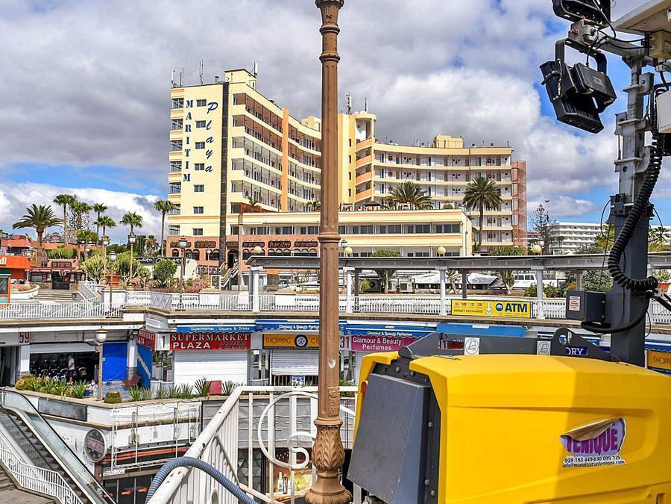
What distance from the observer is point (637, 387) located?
11.3 ft

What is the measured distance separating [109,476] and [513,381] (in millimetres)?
19642

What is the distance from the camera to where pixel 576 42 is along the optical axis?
16.3ft

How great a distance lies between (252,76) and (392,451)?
64432 millimetres

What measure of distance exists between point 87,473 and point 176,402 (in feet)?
12.3

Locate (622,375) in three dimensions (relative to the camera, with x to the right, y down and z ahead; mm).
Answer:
(1845, 796, 3424)

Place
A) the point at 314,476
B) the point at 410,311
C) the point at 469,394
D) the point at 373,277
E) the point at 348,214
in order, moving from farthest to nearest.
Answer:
the point at 348,214, the point at 373,277, the point at 410,311, the point at 314,476, the point at 469,394

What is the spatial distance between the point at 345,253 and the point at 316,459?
22928 mm

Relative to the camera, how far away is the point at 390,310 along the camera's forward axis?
2538cm

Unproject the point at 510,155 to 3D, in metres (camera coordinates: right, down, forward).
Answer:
(24.18, -13.30, 74.33)

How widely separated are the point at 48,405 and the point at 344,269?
13.8 meters

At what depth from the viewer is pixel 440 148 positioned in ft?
253

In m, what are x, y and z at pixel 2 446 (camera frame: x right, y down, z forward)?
(-10.76, 6.30, 18.29)

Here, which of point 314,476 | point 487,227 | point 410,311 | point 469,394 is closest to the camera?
point 469,394

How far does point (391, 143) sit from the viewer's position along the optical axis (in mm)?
76255

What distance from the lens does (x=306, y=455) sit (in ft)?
14.5

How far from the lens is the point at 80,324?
28.0 metres

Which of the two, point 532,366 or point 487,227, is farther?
point 487,227

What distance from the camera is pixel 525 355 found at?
12.6 feet

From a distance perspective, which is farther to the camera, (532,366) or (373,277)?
(373,277)

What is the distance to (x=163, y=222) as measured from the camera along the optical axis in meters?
65.7

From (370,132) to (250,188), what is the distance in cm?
2317

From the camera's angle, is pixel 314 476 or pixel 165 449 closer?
pixel 314 476
